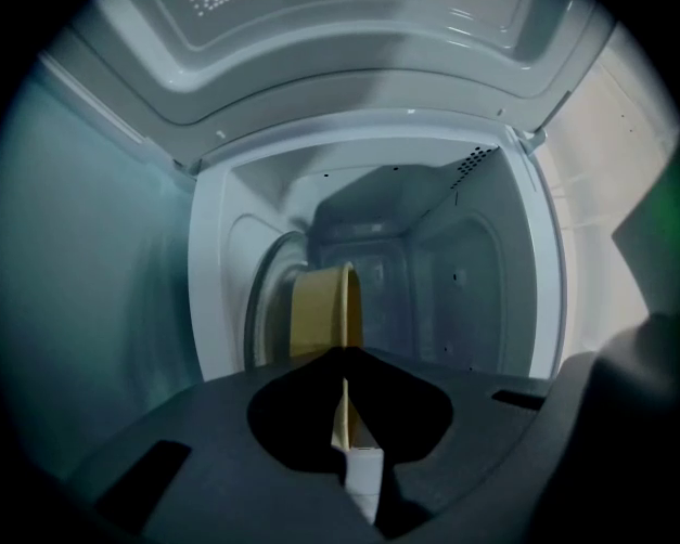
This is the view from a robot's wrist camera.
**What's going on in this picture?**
A dark gripper holds a yellow bowl-like container inside an open, pale microwave-like appliance with a round plate inside it.

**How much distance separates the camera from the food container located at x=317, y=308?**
4.8 in

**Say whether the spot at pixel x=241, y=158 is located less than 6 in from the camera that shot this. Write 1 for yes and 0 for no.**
1

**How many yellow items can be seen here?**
There is one yellow item.

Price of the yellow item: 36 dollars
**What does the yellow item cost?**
The yellow item costs 36 dollars.

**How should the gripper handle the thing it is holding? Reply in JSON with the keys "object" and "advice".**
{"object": "yellow bowl-like container", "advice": "Hold it firmly by the rim without squeezing too hard, keep it clear of the walls, and set its base down gently before letting go."}

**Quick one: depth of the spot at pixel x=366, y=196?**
7.2 in

